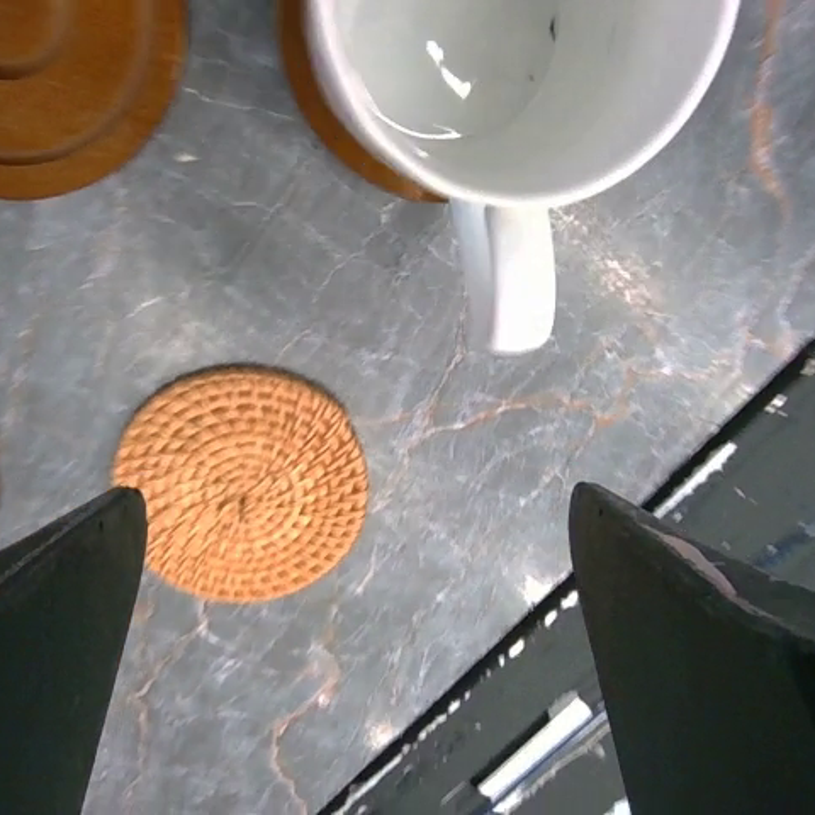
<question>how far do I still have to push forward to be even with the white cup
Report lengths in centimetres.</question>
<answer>I'd say 14.7 centimetres.</answer>
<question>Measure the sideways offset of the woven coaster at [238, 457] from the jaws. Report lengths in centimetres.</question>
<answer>About 4.4 centimetres to the left, I think.</answer>
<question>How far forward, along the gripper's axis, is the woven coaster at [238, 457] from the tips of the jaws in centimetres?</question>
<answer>Still 8.1 centimetres.</answer>
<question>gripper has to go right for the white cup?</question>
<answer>yep</answer>
